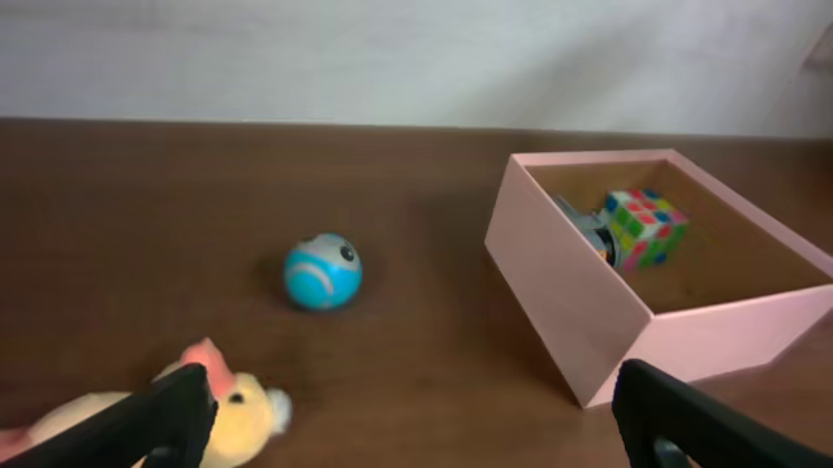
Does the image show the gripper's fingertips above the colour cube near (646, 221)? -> No.
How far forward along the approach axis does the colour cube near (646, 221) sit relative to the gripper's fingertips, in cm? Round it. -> Around 29 centimeters forward.
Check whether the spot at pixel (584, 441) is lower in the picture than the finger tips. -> Yes.
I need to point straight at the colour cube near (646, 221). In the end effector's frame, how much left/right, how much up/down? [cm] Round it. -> The alignment correction needed for the colour cube near (646, 221) in the gripper's own frame is 21 centimeters to the right and 9 centimeters down.
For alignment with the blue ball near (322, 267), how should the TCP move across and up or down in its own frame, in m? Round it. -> The alignment correction needed for the blue ball near (322, 267) in the end effector's frame is 0.07 meters to the left and 0.08 meters down.
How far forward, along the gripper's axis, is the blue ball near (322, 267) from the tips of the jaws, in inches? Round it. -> Still 8 inches.
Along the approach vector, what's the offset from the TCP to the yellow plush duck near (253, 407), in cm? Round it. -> About 9 centimeters along the axis.
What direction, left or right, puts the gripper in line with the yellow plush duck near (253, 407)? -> Hmm, left.
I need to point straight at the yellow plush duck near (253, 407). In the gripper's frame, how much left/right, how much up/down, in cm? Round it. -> Move 9 centimeters to the left and 11 centimeters down.
